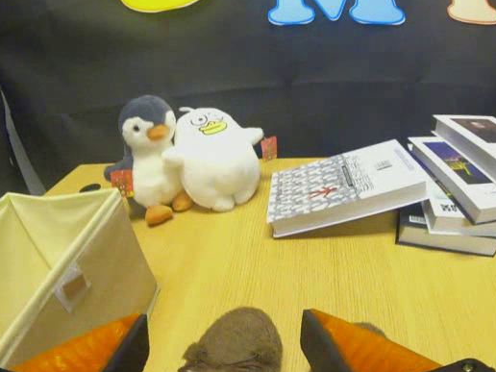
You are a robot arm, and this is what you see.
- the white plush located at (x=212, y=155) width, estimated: 0.162 m
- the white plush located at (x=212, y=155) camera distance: 0.510 m
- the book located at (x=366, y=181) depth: 0.431 m
